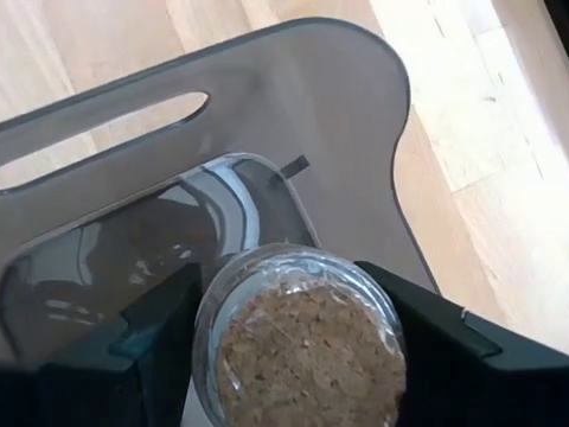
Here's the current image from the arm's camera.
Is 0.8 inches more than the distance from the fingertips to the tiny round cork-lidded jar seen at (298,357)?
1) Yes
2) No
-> 2)
